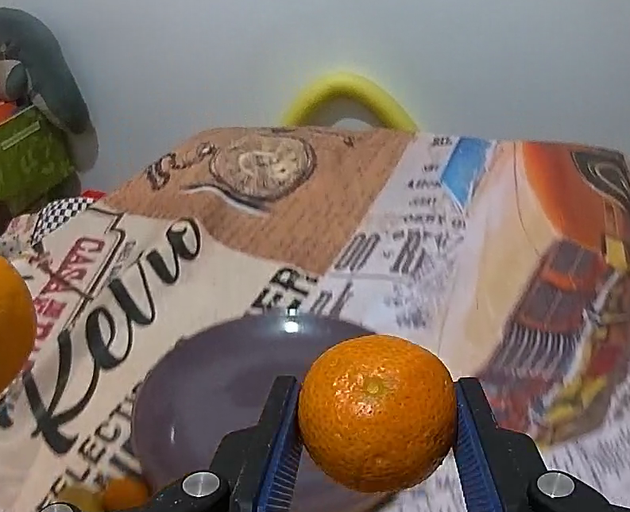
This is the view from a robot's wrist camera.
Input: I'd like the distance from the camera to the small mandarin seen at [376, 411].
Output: 0.096m
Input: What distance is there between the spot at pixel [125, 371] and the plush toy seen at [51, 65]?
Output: 1.384m
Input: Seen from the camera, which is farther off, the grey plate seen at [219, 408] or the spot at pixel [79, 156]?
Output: The spot at pixel [79, 156]
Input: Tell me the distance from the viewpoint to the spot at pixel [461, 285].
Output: 0.397m
